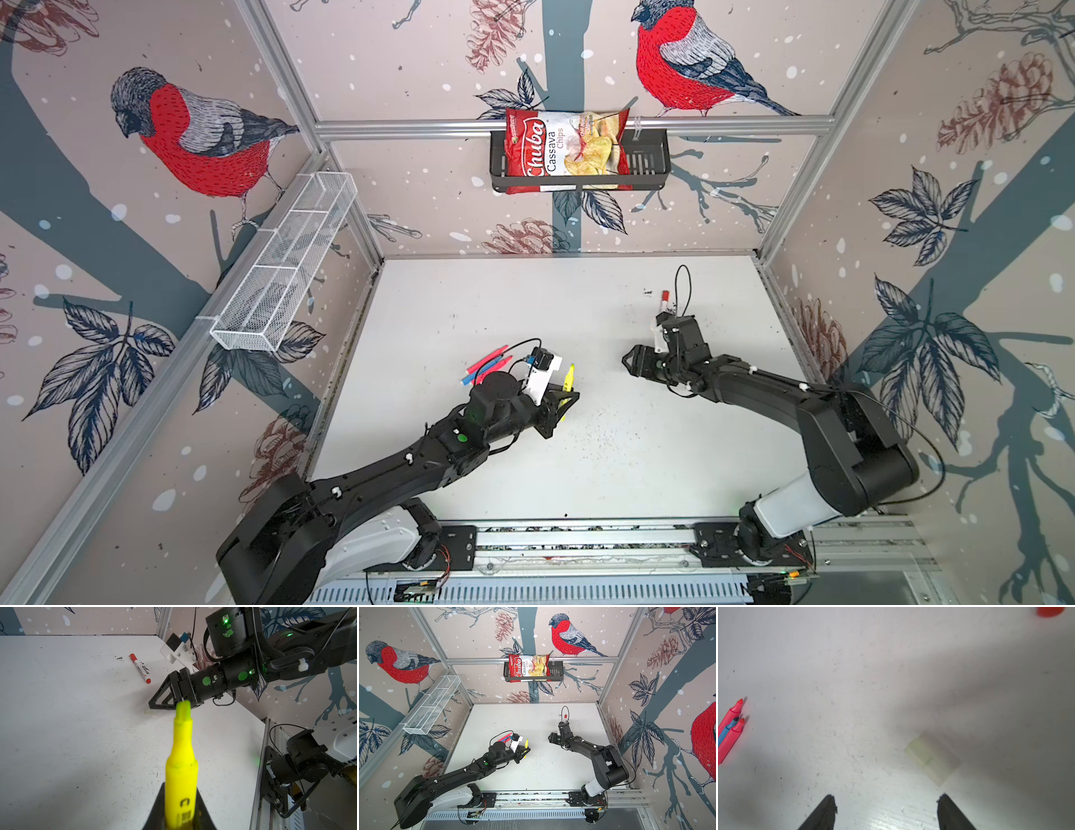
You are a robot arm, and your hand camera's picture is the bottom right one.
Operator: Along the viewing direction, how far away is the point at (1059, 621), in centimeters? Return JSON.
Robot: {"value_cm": 11.0}
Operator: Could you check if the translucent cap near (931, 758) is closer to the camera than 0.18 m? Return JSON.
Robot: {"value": true}
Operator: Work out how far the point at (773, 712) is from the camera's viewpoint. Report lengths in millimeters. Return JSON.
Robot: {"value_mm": 235}
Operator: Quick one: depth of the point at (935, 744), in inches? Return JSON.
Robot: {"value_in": 5.5}
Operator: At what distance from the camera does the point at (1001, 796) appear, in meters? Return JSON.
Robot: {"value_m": 0.120}
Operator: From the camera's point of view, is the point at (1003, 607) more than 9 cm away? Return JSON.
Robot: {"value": true}
